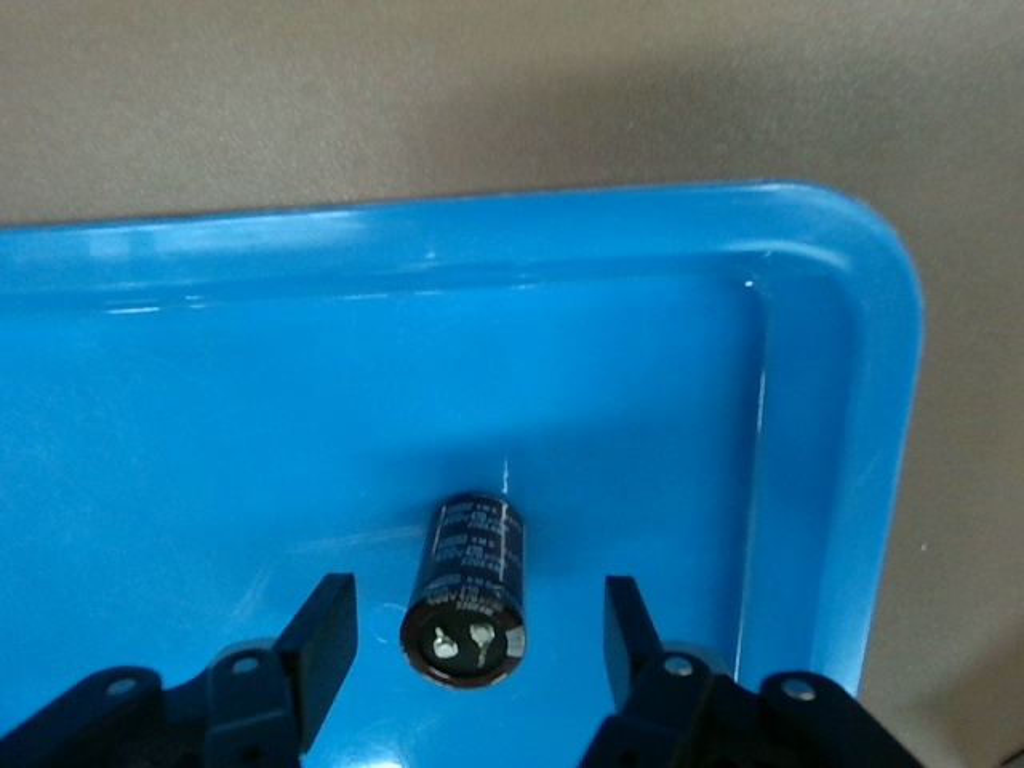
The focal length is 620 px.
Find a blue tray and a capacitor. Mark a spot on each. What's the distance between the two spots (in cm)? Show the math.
Blue tray: pixel (832, 416), depth: about 15.0 cm
Capacitor: pixel (471, 594), depth: about 13.8 cm
Offset across the image: about 9.6 cm
Depth offset = 15.0 - 13.8 = 1.2 cm
Total distance = sqrt(offset across the image^2 + depth offset^2) = sqrt(9.6^2 + 1.2^2) = 9.7 cm
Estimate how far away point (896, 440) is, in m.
0.146
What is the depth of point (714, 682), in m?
0.111
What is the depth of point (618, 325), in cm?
16.4
